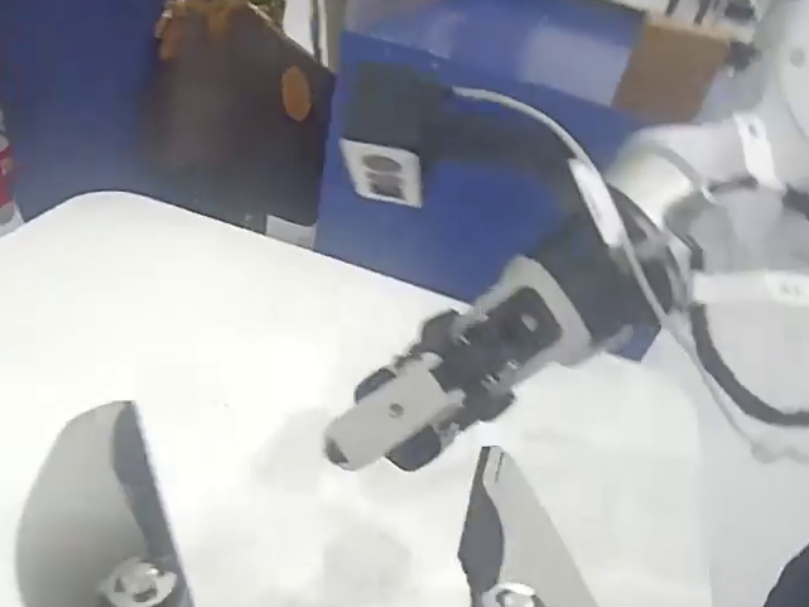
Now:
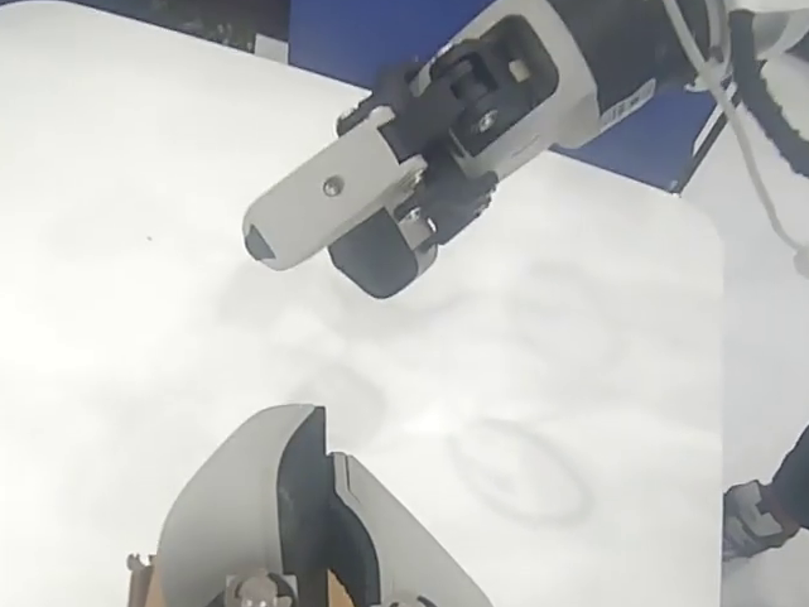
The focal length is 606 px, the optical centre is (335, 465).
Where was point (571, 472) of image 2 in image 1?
out of view
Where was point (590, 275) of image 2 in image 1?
[583, 442]
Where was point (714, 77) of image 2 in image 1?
[682, 326]
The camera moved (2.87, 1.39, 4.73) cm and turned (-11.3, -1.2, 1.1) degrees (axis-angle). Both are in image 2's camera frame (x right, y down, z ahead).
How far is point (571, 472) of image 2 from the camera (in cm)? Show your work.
Match in image 1: out of view, so can't triangulate
Depth ≈ 29.6 cm
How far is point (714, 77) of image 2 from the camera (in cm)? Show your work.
Match in image 1: (682, 326)
Lens distortion: too large to triangulate
Depth ≈ 18.1 cm
